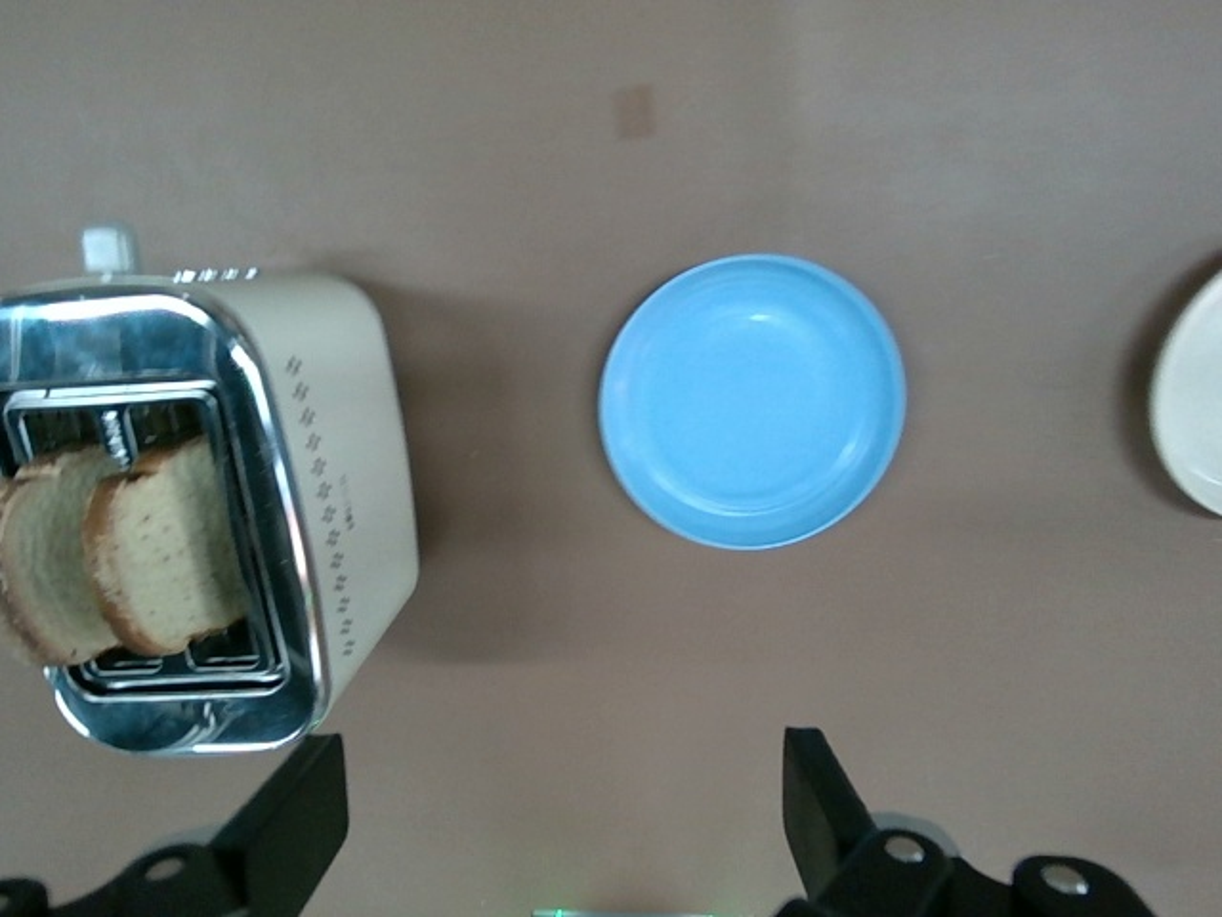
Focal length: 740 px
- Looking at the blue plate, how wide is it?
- 200 mm
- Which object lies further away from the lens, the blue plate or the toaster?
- the blue plate
